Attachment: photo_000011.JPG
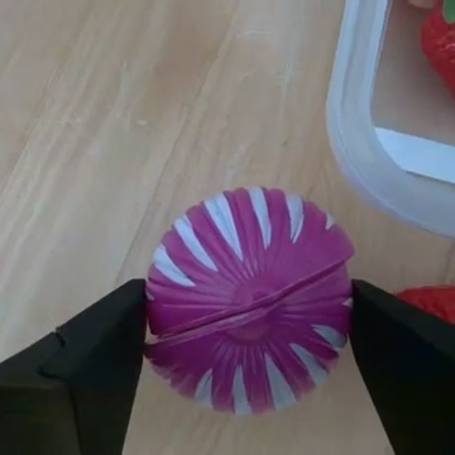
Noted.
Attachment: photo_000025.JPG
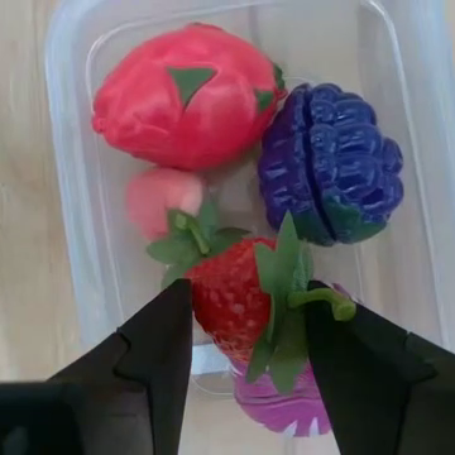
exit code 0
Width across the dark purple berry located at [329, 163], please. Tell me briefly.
Something like 0.048 meters.
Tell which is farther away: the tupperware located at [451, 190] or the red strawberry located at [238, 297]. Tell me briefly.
The tupperware lies farther out.
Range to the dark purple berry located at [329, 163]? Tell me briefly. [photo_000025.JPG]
0.130 meters.
